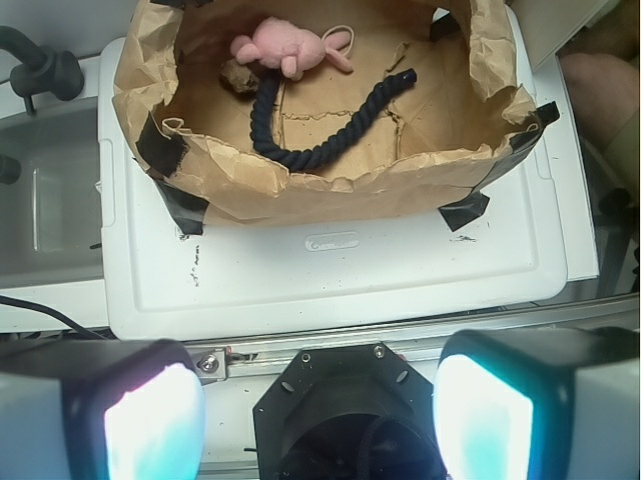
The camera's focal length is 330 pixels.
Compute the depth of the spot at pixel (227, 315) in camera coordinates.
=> ~28.9 cm.
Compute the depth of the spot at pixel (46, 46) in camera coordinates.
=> ~28.4 cm.
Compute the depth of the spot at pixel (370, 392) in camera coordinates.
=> ~23.8 cm.
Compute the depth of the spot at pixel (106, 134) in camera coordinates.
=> ~30.6 cm.
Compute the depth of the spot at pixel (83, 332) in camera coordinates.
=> ~29.3 cm.
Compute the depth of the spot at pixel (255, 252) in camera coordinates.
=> ~29.3 cm.
